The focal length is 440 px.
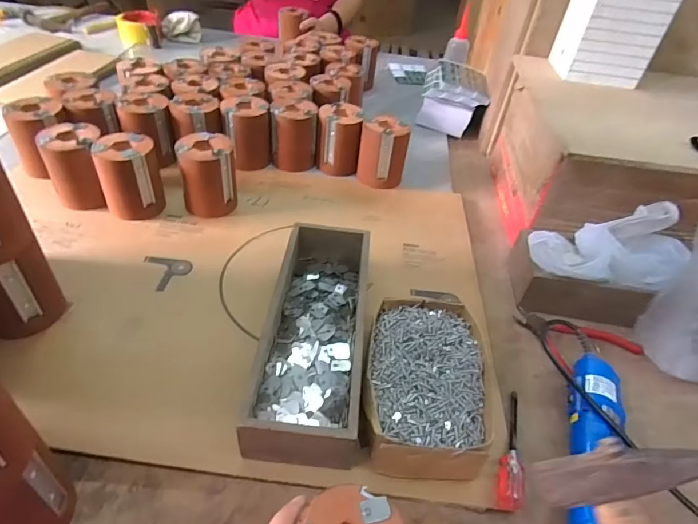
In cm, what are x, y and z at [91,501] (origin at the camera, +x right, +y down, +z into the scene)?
(-22.3, 20.8, 37.3)

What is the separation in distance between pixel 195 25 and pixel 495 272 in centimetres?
102.6

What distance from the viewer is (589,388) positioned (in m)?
0.451

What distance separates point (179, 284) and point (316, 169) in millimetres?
335

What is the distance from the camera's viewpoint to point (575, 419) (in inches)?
17.31

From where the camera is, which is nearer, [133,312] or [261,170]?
[133,312]

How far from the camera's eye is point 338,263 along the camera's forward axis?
581 millimetres

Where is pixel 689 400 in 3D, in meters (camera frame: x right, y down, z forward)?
(0.389, 0.159, 0.507)

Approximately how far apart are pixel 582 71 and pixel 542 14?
12.9 centimetres

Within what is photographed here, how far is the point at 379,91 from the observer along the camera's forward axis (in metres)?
1.062

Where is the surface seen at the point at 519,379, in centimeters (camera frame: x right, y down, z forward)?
(19.6, 13.5, 50.6)

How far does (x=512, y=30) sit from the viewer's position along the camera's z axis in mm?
790

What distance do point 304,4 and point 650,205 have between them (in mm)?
1141

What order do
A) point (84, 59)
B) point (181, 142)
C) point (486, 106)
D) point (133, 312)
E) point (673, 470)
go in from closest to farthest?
point (673, 470) → point (133, 312) → point (181, 142) → point (486, 106) → point (84, 59)

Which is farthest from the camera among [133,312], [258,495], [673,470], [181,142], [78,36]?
[78,36]

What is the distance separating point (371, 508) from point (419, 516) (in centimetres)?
11.5

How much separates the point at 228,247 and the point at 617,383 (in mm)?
492

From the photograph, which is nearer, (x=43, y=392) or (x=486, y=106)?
(x=43, y=392)

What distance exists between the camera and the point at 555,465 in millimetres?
208

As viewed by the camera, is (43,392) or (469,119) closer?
(43,392)

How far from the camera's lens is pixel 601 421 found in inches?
16.71

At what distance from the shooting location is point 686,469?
0.186 m

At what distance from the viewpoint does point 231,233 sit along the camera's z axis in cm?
63.1
